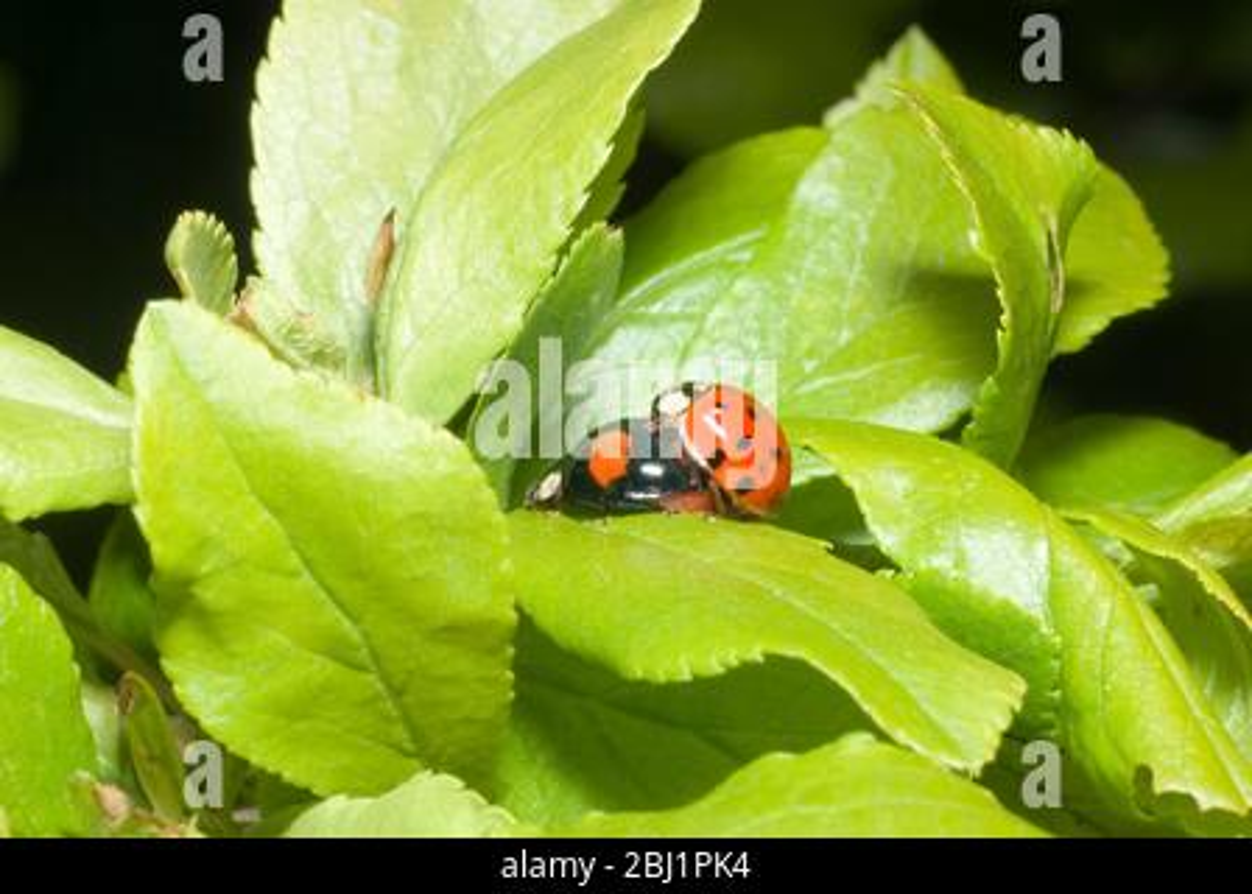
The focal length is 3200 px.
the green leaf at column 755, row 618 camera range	4.1 inches.
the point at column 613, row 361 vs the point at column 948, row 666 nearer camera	The point at column 948, row 666.
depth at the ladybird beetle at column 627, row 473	4.8 inches.
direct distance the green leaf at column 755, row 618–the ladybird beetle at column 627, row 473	0.8 inches.
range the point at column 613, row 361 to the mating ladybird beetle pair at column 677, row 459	0.2 inches.
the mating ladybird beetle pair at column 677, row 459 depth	4.8 inches.
